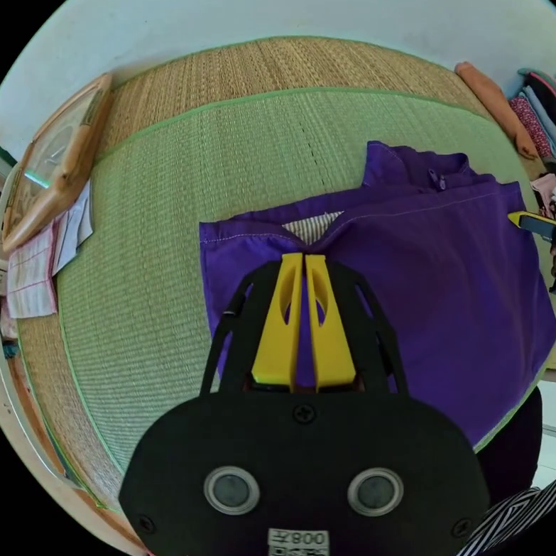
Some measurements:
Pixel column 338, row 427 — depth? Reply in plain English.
Pixel column 338, row 427 lies at roughly 44 mm from the camera.

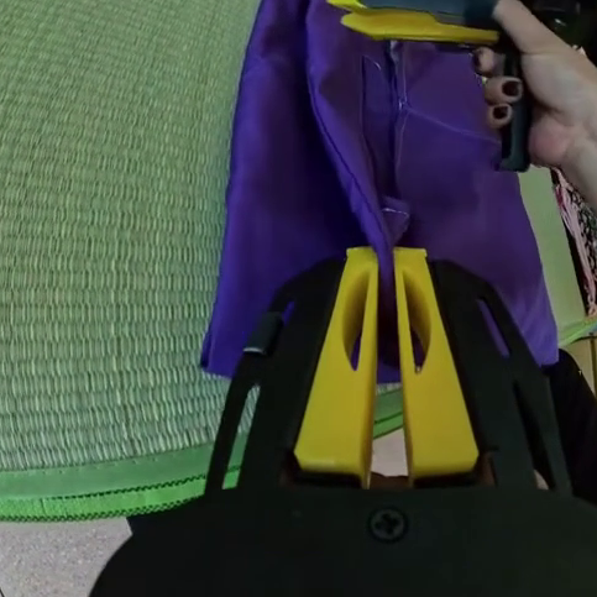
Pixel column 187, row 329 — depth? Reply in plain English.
Pixel column 187, row 329 lies at roughly 192 mm from the camera.

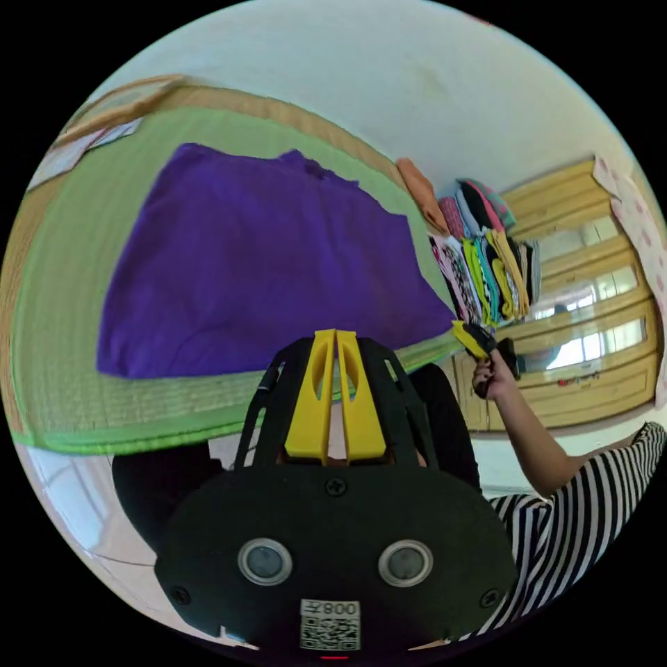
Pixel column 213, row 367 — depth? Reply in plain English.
Pixel column 213, row 367 lies at roughly 189 mm from the camera.

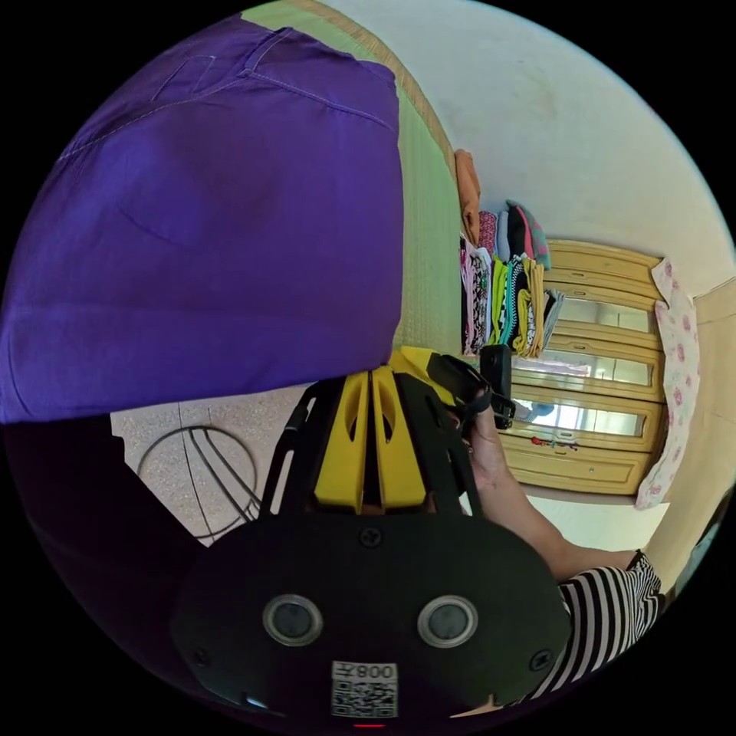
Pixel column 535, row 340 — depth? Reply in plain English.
Pixel column 535, row 340 lies at roughly 653 mm from the camera.

